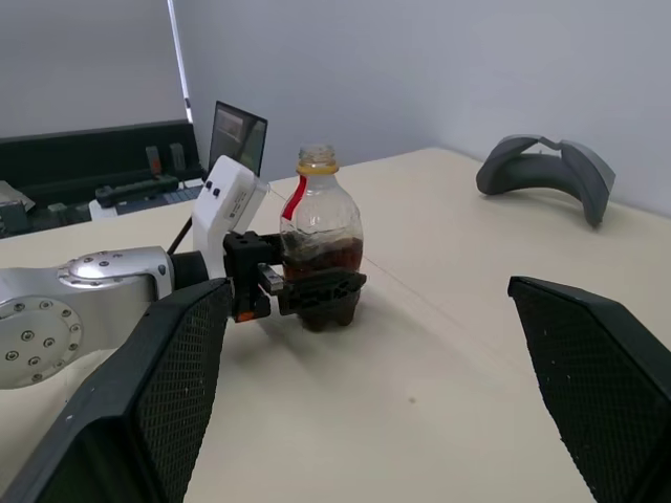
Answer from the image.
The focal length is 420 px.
the spot at (504, 168) depth estimate	55.1 cm
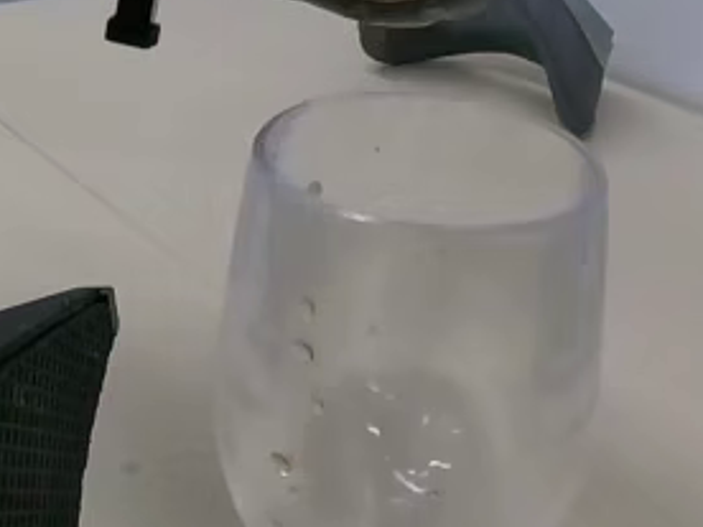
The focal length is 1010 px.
the spot at (495, 42) depth estimate	61.6 cm
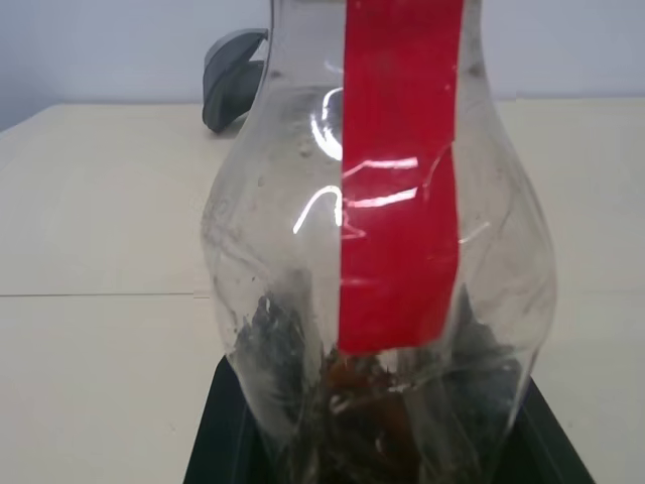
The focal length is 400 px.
the spot at (544, 407) depth estimate	6.9 cm
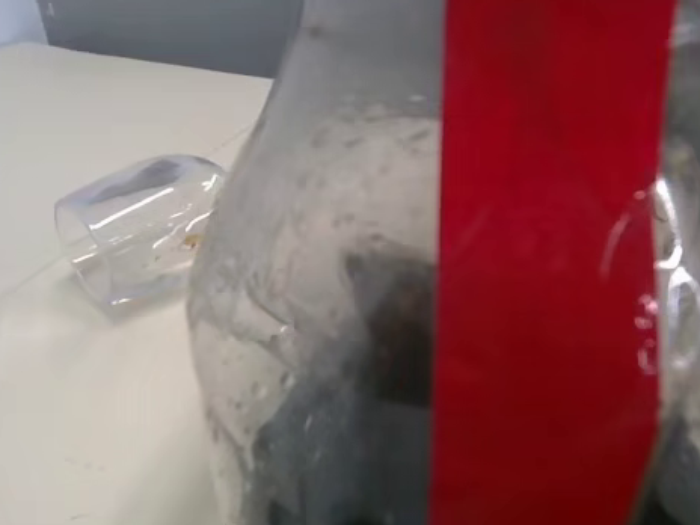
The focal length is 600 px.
the red label strip at (554, 239) depth estimate	11.5 cm
